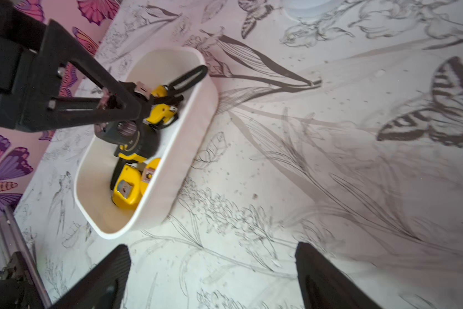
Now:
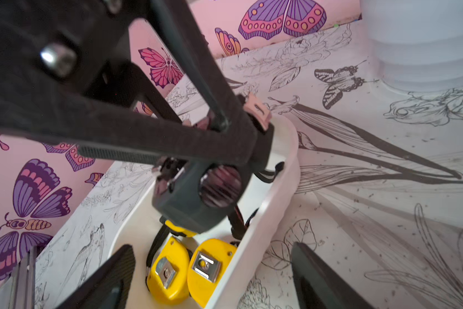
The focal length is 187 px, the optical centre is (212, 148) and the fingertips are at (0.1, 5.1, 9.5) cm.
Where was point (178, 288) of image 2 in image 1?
[135, 196]
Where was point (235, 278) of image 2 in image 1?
[164, 178]
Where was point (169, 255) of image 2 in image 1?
[125, 177]
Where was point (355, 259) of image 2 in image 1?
[246, 150]
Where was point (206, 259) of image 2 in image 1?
[151, 172]
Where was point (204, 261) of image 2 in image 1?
[150, 174]
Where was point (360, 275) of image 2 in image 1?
[247, 159]
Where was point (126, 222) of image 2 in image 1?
[83, 160]
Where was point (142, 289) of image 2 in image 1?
[109, 205]
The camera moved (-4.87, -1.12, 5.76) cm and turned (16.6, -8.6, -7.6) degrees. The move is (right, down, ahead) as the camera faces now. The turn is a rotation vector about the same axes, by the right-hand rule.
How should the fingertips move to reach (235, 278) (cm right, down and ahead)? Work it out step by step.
Same point in image 1: (164, 178)
Lens distortion: small
Corrected for the turn = (164, 178) rotated by (-16.6, 8.6, 7.6) degrees = (183, 231)
Disparity in x = 183 - 235 = -52 px
Pixels from centre = 183 - 212 = -29 px
Depth = (focal length * move right - pixels from centre * move ahead) / disparity = (187 * (-4.87) - (-29) * 5.76) / (-52) = (-910.69 - (-167.04)) / (-52) = -743.65 / (-52) = 14.3 cm
Right of the camera ≈ 1.7 cm
Down from the camera ≈ 9.3 cm
From the fingertips = (right, down, depth) - fingertips = (1.7, 9.3, 14.3) - (0.1, 5.1, 9.5) = (1.6, 4.2, 4.8) cm
Would the fingertips close on that exact spot? no
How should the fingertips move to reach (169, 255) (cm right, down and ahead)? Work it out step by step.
Same point in image 1: (125, 177)
Lens distortion: small, but non-square pixels can throw off triangulation
Depth by eye ≈ 23.3 cm
Right of the camera ≈ -5.4 cm
Down from the camera ≈ 12.4 cm
From the fingertips = (right, down, depth) - fingertips = (-5.4, 12.4, 23.3) - (0.1, 5.1, 9.5) = (-5.5, 7.3, 13.8) cm
Would the fingertips close on that exact spot? no
